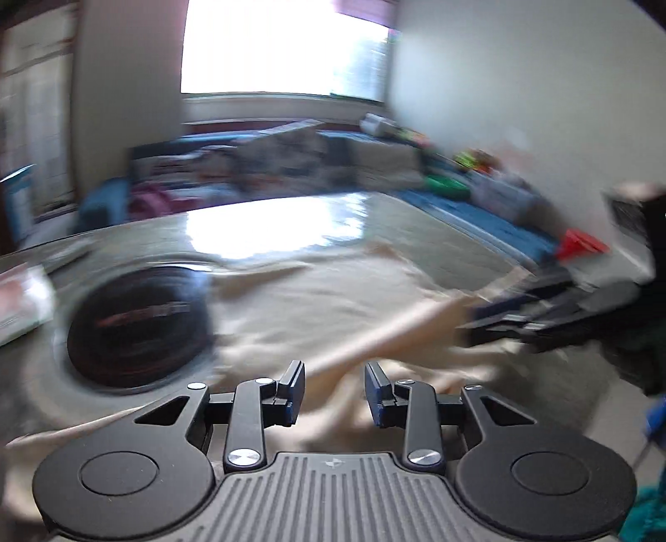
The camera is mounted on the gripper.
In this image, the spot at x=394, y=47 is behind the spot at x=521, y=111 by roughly 2.5 ft.
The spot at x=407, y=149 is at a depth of 7.3 ft.
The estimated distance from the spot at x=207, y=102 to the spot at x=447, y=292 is 8.4 ft.
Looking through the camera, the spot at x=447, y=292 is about 1.3 ft away.
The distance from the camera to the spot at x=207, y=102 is 6.6 ft.
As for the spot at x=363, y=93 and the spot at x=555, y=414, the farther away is the spot at x=363, y=93.
